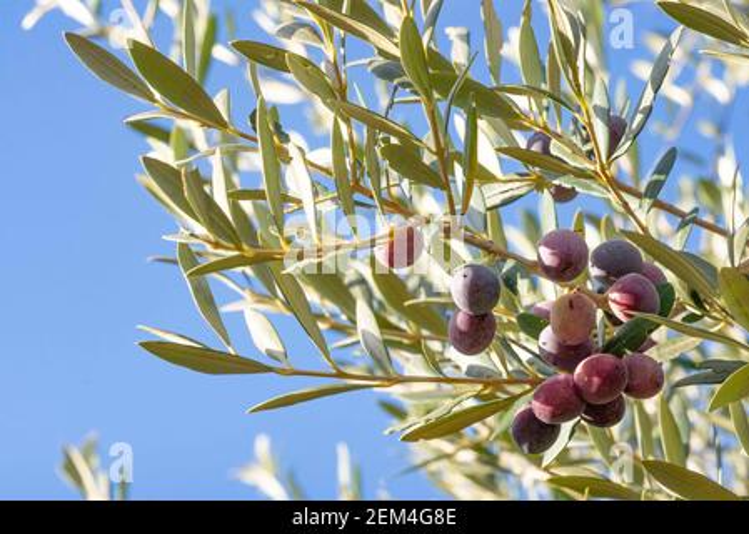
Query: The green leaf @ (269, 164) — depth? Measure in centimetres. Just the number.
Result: 69.2
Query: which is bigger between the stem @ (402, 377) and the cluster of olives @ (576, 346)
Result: stem
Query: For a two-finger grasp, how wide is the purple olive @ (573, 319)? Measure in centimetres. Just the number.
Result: 1.6
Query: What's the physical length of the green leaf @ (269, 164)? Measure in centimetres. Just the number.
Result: 5.2
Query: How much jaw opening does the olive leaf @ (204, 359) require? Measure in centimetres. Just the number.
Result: 0.9
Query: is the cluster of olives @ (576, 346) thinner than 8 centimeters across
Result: yes
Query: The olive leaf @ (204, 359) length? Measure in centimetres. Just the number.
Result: 5.2
